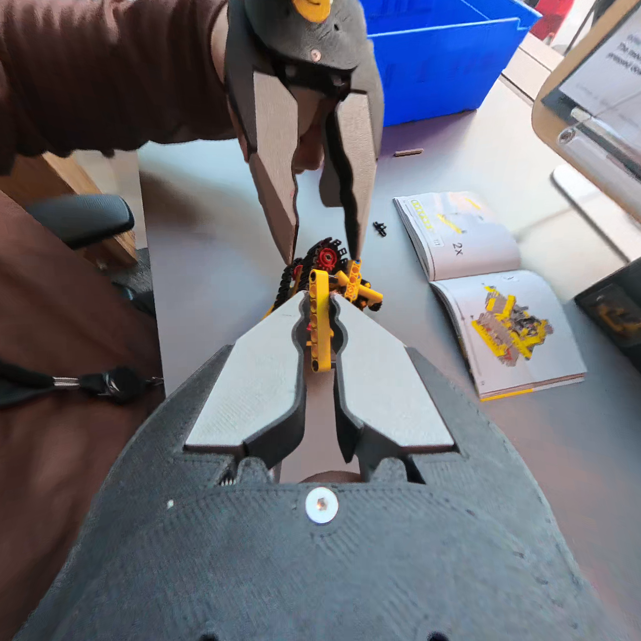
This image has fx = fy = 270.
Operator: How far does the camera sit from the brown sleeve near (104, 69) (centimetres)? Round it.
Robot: 22 cm.
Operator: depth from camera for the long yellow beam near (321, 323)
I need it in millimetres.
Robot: 141 mm.
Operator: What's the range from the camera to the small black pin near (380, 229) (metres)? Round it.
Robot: 0.30 m.
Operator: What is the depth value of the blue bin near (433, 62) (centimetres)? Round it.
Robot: 32 cm.
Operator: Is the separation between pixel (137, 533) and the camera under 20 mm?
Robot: No.
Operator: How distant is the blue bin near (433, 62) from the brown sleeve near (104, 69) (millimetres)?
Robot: 344 mm.
